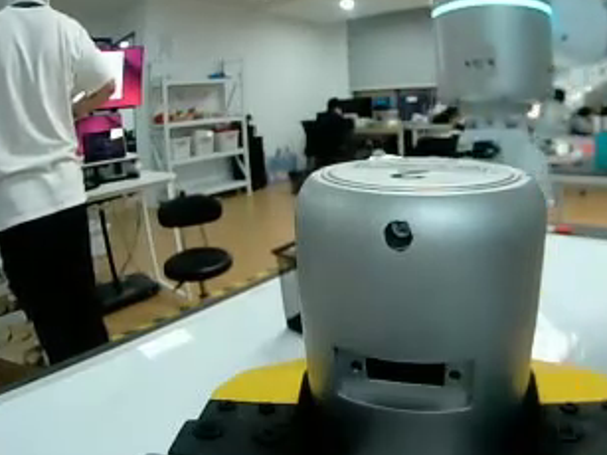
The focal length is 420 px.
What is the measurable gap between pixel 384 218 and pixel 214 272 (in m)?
1.70

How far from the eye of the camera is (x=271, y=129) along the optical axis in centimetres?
578.4

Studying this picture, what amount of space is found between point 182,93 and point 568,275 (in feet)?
16.92

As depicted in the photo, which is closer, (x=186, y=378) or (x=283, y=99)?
(x=186, y=378)

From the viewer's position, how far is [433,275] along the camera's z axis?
2.58 inches

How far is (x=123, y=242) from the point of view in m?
3.61

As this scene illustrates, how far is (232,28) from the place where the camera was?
5.09 m

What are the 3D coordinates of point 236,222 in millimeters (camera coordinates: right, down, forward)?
(-670, -39, 4125)

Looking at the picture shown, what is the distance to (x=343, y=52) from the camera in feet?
20.30

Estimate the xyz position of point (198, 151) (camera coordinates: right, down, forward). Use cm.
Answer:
(-130.5, -87.5, 495.4)

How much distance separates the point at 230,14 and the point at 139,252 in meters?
3.40

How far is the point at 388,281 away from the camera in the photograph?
68mm

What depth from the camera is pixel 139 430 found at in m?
0.33

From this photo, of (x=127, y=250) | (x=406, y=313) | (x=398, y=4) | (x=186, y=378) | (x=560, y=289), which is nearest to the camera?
(x=406, y=313)

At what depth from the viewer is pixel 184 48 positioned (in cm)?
477.8

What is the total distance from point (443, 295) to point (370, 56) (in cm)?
633.9

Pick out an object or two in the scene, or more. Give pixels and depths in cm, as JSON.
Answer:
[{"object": "probe", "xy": [422, 289], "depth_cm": 6.7}]

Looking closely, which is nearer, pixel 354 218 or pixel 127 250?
pixel 354 218
